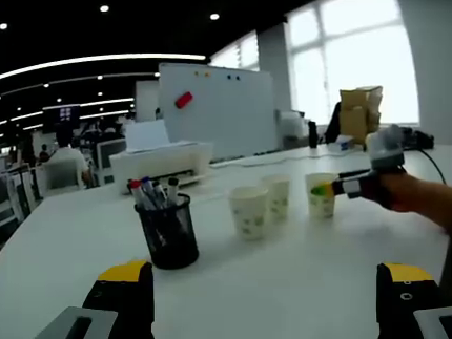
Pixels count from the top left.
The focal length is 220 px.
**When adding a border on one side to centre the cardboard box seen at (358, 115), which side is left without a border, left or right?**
Left

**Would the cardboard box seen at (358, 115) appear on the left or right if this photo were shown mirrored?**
Left

